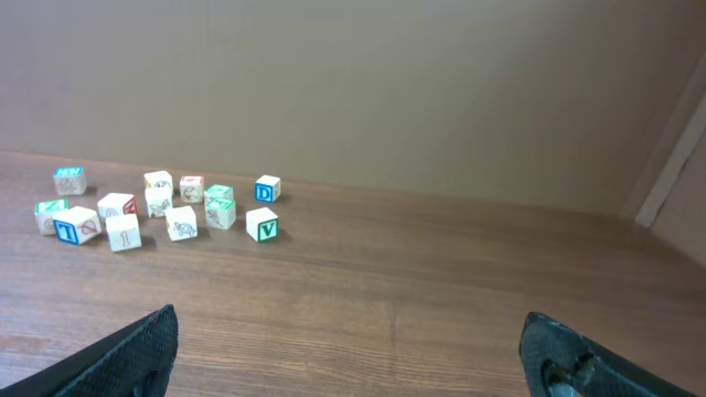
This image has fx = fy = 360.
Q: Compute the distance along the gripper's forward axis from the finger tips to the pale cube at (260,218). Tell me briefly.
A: Something like 32.0 centimetres.
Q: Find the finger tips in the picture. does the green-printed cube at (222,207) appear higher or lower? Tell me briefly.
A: In the picture, the green-printed cube at (222,207) appears higher than the finger tips.
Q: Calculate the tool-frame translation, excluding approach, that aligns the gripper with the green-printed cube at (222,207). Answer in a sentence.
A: Move 16.4 centimetres left and 12.9 centimetres down.
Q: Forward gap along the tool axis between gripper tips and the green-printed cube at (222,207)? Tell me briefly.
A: About 33.3 centimetres.
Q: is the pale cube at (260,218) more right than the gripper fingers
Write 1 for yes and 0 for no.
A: 0
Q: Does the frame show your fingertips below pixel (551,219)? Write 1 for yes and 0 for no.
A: 1.
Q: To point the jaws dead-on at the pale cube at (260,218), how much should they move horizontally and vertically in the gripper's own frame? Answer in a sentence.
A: You'd move 11.2 centimetres left and 13.7 centimetres down.
